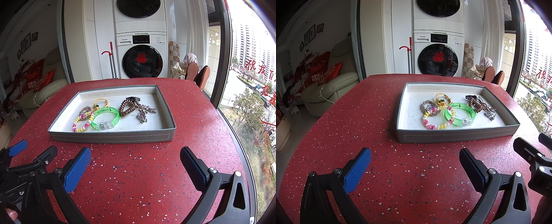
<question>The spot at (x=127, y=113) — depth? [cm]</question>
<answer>The camera is separated from the spot at (x=127, y=113) by 26.2 cm.</answer>
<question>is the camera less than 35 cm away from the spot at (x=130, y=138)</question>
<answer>yep</answer>
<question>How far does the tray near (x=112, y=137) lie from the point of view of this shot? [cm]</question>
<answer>The range from the camera to the tray near (x=112, y=137) is 19.4 cm.</answer>
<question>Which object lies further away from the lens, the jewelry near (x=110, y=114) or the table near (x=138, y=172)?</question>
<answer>Of the two, the jewelry near (x=110, y=114) and the table near (x=138, y=172), the farther is the jewelry.</answer>
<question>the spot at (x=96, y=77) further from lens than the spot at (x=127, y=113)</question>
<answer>yep</answer>
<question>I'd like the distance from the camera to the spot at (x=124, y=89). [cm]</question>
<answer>From the lens, the spot at (x=124, y=89) is about 35.2 cm away.</answer>
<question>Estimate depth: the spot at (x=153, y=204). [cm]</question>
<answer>Measured from the camera, the spot at (x=153, y=204) is 11.5 cm away.</answer>
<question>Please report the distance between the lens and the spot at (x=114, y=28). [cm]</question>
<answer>The distance between the lens and the spot at (x=114, y=28) is 92.6 cm.</answer>
